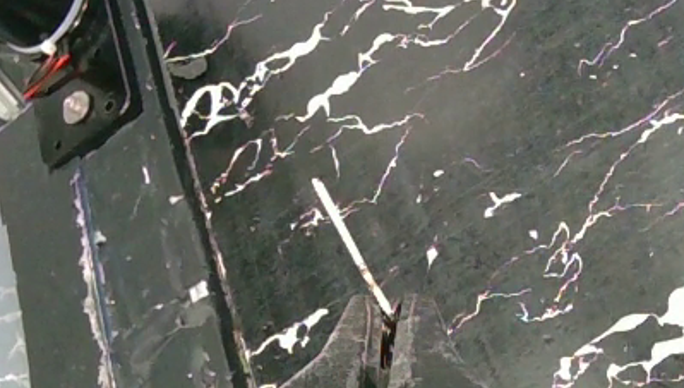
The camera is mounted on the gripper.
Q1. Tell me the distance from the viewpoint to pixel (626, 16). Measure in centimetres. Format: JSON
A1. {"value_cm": 28.2}

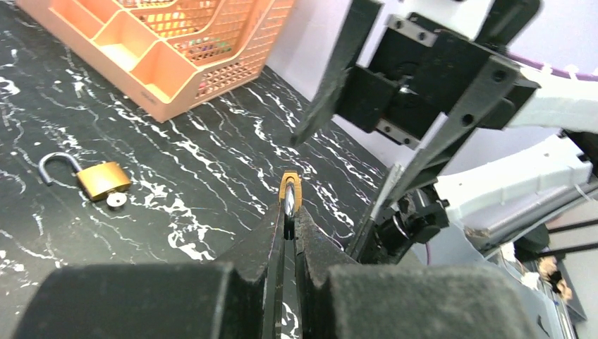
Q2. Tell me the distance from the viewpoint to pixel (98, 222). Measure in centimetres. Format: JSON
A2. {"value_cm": 35.4}

